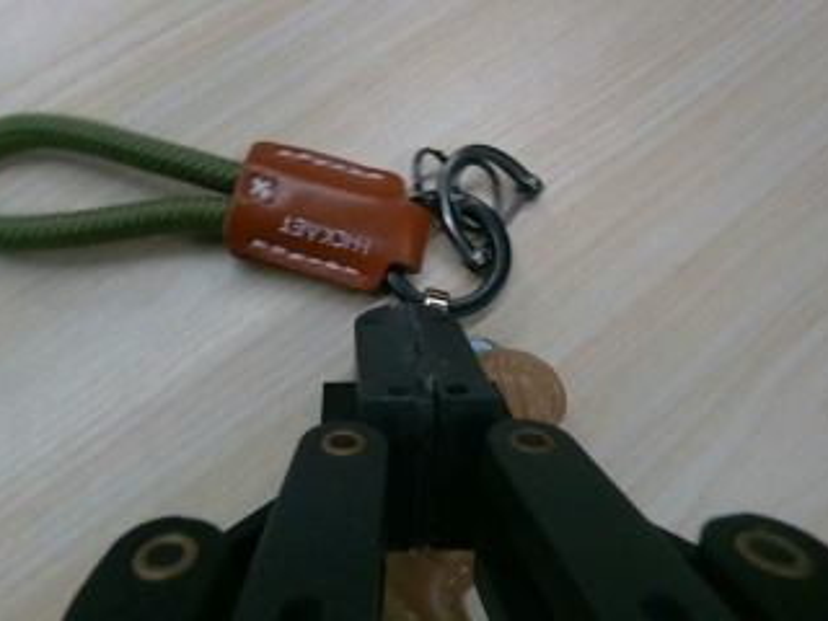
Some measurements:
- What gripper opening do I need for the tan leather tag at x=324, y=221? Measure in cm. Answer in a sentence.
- The tan leather tag at x=324, y=221 is roughly 2.4 centimeters across.
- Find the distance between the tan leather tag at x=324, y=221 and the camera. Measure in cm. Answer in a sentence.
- The tan leather tag at x=324, y=221 appears at a camera distance of 11.3 centimeters.
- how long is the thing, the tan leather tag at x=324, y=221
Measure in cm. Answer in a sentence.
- From one end to the other, the tan leather tag at x=324, y=221 is roughly 3.9 centimeters.
